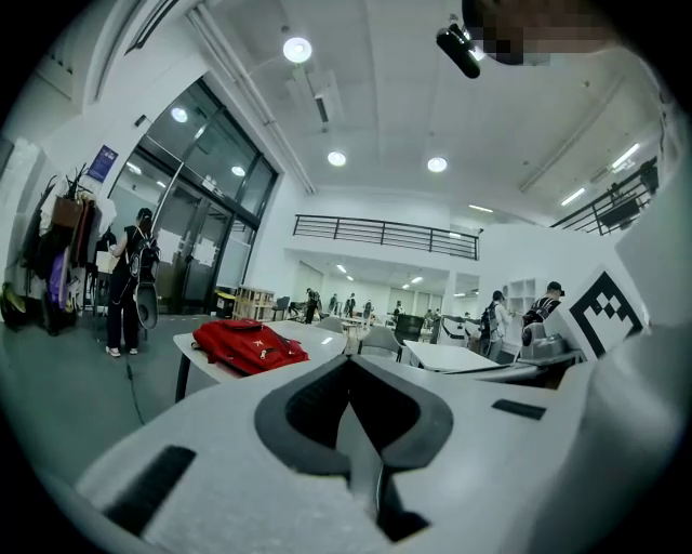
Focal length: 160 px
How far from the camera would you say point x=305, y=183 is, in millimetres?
about 5089 millimetres
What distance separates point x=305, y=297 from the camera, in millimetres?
about 5780 millimetres
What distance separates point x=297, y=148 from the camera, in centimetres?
about 393.6 centimetres
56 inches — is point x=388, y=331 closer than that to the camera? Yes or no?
no
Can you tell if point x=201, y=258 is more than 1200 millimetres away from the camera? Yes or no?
yes
